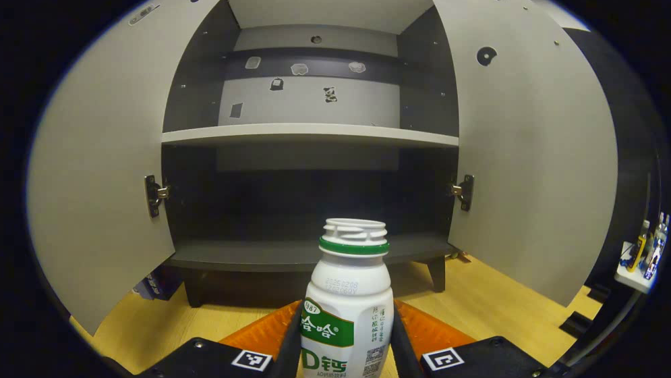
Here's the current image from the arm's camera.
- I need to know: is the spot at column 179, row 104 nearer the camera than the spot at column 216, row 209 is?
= Yep.
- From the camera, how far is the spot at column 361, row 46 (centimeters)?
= 49.3
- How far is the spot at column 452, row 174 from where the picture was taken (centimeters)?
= 30.1
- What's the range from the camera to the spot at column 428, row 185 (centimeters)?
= 37.3
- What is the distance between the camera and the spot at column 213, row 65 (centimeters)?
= 36.2
